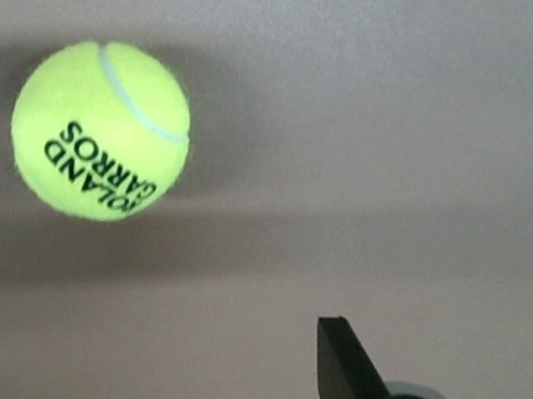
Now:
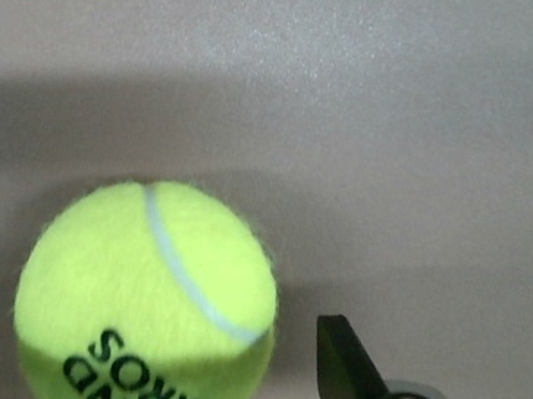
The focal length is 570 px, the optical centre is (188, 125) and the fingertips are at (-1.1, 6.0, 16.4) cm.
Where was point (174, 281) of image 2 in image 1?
[115, 93]
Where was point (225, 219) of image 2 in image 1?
[153, 64]
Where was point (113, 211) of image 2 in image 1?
[76, 54]
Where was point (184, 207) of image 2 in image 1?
[125, 53]
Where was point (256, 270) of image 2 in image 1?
[173, 95]
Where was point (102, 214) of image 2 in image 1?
[69, 57]
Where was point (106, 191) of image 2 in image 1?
[73, 44]
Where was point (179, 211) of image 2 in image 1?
[121, 55]
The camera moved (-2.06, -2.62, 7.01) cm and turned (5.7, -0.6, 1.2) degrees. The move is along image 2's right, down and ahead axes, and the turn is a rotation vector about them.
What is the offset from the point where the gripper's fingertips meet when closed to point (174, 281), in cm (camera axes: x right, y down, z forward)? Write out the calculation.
In image 1: (115, 93)
Lens distortion: small
With the camera's turn undone = (115, 93) rotated by (-5.7, 0.6, -1.2) degrees = (121, 151)
Disparity in y = 151 - 281 = -130 px
Pixels from centre = 151 - 125 = 26 px
Depth = (focal length · move down - pixels from centre · move ahead) / disparity = (570 · (-2.62) - 26 · 7.01) / (-130) = (-1493.4 - 182.26) / (-130) = -1675.66 / (-130) = 12.9 cm
Right of the camera = (x - centre x) · depth / focal length = (174 - 188) · 12.9 / 570 = -0.3 cm
Down from the camera = (y - centre y) · depth / focal length = (281 - 125) · 12.9 / 570 = 3.5 cm
From the fingertips = (right, down, depth) - fingertips = (-0.3, 3.5, 12.9) - (-1.1, 6.0, 16.4) = (0.8, -2.5, -3.5) cm
Between the fingers? no
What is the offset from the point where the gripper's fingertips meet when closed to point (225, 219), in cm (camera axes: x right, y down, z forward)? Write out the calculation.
In image 1: (153, 64)
Lens distortion: small
With the camera's turn undone = (153, 64) rotated by (-5.7, 0.6, -1.2) degrees = (159, 122)
Disparity in y = 122 - 219 = -97 px
Pixels from centre = 122 - 125 = -3 px
Depth = (focal length · move down - pixels from centre · move ahead) / disparity = (570 · (-2.62) - (-3) · 7.01) / (-97) = (-1493.4 - (-21.03)) / (-97) = -1472.37 / (-97) = 15.2 cm
Right of the camera = (x - centre x) · depth / focal length = (225 - 188) · 15.2 / 570 = 1.0 cm
Down from the camera = (y - centre y) · depth / focal length = (219 - 125) · 15.2 / 570 = 2.5 cm
From the fingertips = (right, down, depth) - fingertips = (1.0, 2.5, 15.2) - (-1.1, 6.0, 16.4) = (2.1, -3.5, -1.2) cm
Between the fingers? no
